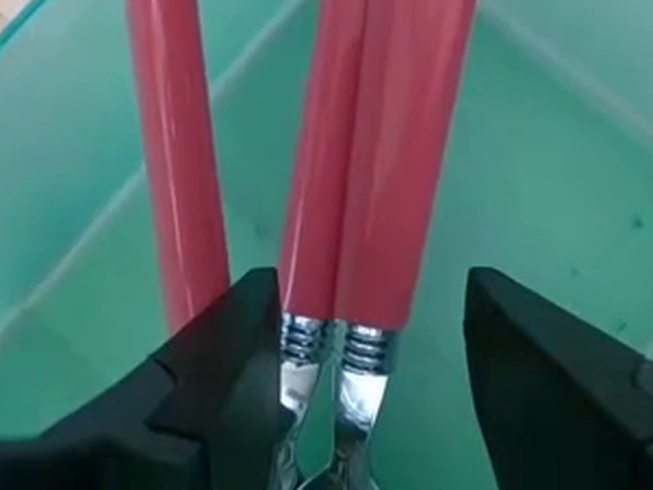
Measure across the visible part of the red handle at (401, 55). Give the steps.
Real size ≈ 1.4 cm
Endpoints: (366, 48), (461, 67)
Size in pixels = √((461 - 366)² + (67 - 48)²) = 97 px
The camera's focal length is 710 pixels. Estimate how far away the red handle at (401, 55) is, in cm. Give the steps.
Depth = focal length · real size / size in pixels = 710 · 1.4 / 97 = 10.2 cm
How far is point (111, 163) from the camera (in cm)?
16.1
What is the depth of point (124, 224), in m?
0.159
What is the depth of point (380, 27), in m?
0.099
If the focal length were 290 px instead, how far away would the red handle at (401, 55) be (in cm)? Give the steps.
Depth = focal length · real size / size in pixels = 290 · 1.4 / 97 = 4.2 cm
